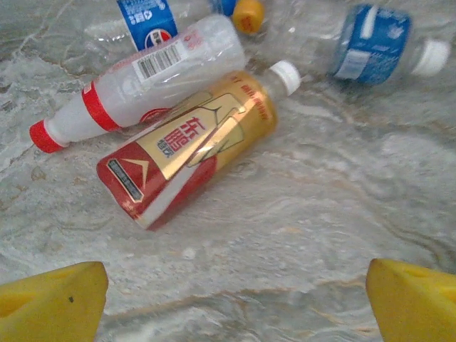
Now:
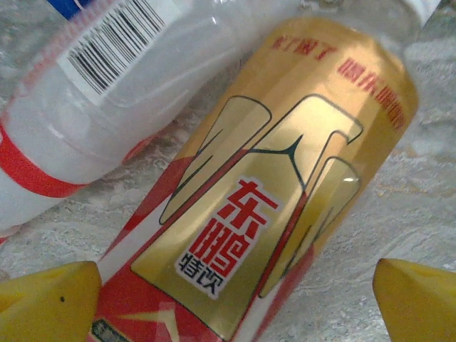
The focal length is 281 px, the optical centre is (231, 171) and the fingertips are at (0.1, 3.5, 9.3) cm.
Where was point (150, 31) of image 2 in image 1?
[174, 61]
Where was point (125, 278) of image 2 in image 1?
[132, 145]
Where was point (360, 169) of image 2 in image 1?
[243, 127]
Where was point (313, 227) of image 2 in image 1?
[217, 144]
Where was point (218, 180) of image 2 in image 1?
[184, 115]
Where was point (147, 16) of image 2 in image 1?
[175, 55]
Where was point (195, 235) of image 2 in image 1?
[168, 133]
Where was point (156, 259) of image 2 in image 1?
[148, 140]
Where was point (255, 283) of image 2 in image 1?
[186, 158]
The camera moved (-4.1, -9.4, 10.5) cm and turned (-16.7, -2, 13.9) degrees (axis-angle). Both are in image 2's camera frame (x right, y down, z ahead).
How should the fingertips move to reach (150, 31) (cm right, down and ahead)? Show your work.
In image 1: (174, 61)
Lens distortion: small
With the camera's turn undone = (174, 61) rotated by (16.7, 2, -13.9) degrees = (136, -26)
Disparity in y = -26 - 31 = -57 px
Pixels from centre = -26 - 171 = -197 px
Depth = (focal length × move down - pixels from centre × move ahead) / disparity = (281 × (-9.4) - (-197) × 10.5) / (-57) = (-2641.4 - (-2068.5)) / (-57) = -572.9 / (-57) = 10.1 cm
Right of the camera = (x - centre x) × depth / focal length = (150 - 231) × 10.1 / 281 = -2.9 cm
Down from the camera = (y - centre y) × depth / focal length = (31 - 171) × 10.1 / 281 = -5.0 cm
From the fingertips = (right, down, depth) - fingertips = (-2.9, -5.0, 10.1) - (0.1, 3.5, 9.3) = (-3.0, -8.5, 0.8) cm
Between the fingers? no
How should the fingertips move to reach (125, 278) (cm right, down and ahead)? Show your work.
In image 1: (132, 145)
Lens distortion: small
With the camera's turn undone = (132, 145) rotated by (16.7, 2, -13.9) degrees = (124, 85)
Disparity in y = 85 - 278 = -193 px
Pixels from centre = 85 - 171 = -86 px
Depth = (focal length × move down - pixels from centre × move ahead) / disparity = (281 × (-9.4) - (-86) × 10.5) / (-193) = (-2641.4 - (-903)) / (-193) = -1738.4 / (-193) = 9.0 cm
Right of the camera = (x - centre x) × depth / focal length = (125 - 231) × 9.0 / 281 = -3.4 cm
Down from the camera = (y - centre y) × depth / focal length = (278 - 171) × 9.0 / 281 = 3.4 cm
From the fingertips = (right, down, depth) - fingertips = (-3.4, 3.4, 9.0) - (0.1, 3.5, 9.3) = (-3.5, -0.1, -0.3) cm
Between the fingers? maybe
